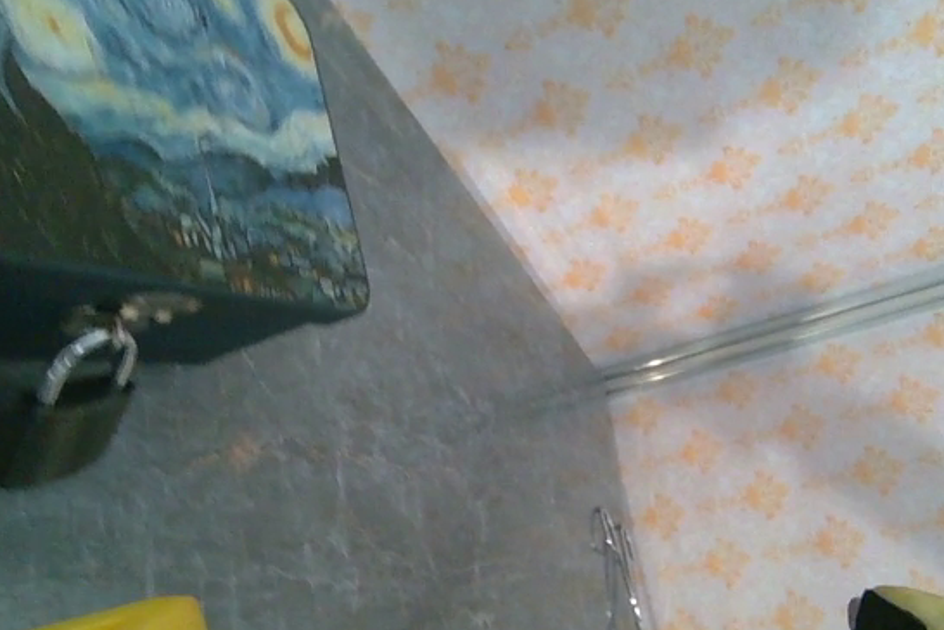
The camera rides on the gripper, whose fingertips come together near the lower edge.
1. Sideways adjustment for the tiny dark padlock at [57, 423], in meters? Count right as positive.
-0.127
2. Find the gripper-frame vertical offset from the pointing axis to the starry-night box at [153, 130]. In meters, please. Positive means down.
-0.053
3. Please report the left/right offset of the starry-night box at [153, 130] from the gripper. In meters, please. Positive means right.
-0.098
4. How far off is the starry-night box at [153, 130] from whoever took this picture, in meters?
0.172
